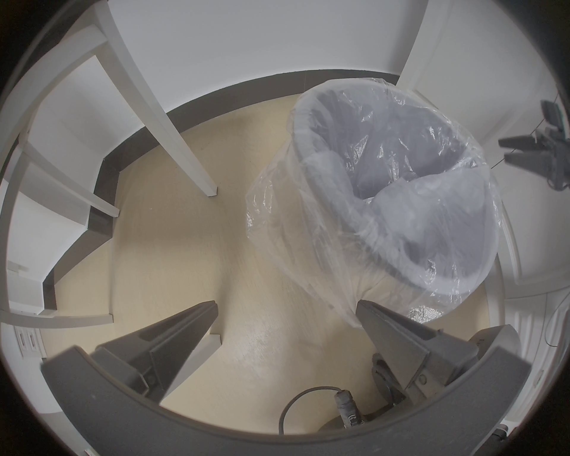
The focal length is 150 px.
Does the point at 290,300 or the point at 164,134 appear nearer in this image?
the point at 164,134

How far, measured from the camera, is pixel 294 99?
0.47m

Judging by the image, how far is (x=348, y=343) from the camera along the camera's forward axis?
9.89 inches

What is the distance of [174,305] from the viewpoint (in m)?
0.27

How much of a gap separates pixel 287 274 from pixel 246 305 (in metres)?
0.10

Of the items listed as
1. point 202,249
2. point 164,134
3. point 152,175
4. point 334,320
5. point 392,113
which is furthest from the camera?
point 152,175

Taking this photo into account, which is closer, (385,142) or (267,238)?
(385,142)

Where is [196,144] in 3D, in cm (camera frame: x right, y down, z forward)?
(-28.4, -27.0, 41.1)

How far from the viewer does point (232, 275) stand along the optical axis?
0.30 m

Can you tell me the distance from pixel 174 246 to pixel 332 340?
40.3cm

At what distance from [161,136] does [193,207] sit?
0.20 m

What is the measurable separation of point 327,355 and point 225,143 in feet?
1.95

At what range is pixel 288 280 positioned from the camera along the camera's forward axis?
292 mm

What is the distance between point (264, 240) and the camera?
318 mm

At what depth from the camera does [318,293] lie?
282mm

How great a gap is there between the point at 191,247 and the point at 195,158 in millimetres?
192

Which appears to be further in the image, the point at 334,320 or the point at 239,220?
the point at 239,220

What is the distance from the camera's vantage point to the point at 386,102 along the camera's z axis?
0.434 feet

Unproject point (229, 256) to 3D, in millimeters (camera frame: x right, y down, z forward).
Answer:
(-118, 58, 308)

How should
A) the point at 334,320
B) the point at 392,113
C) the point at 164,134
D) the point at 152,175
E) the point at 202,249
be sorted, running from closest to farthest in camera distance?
the point at 392,113 < the point at 164,134 < the point at 334,320 < the point at 202,249 < the point at 152,175

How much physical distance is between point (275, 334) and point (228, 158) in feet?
1.45

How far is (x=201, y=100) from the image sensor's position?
367mm

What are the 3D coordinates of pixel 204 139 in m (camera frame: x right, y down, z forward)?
(-0.262, -0.288, 0.416)
